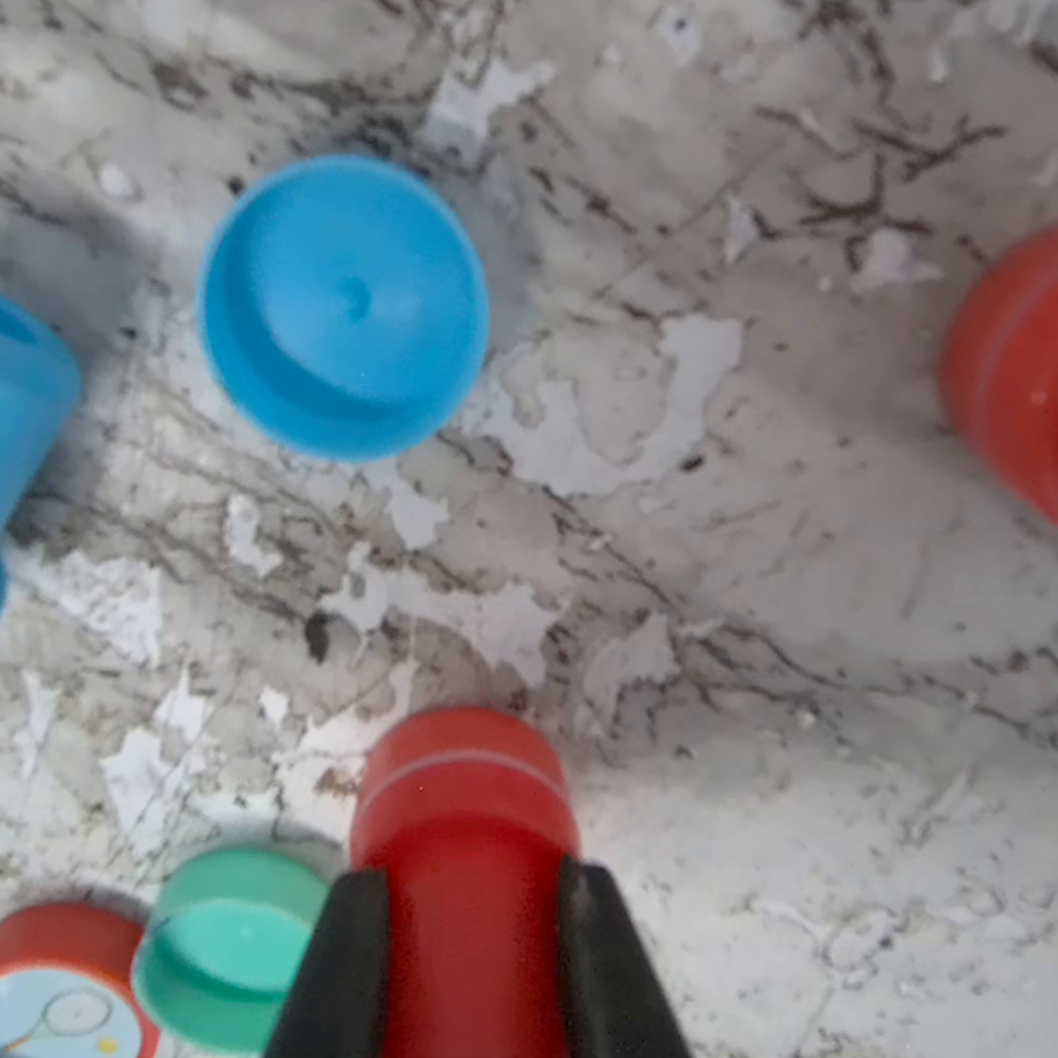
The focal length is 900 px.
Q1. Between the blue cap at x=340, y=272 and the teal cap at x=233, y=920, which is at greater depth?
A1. I think the teal cap.

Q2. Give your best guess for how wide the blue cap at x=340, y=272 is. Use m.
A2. About 0.026 m, judging by the image.

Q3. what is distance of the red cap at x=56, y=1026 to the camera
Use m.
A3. I'd say 0.118 m.

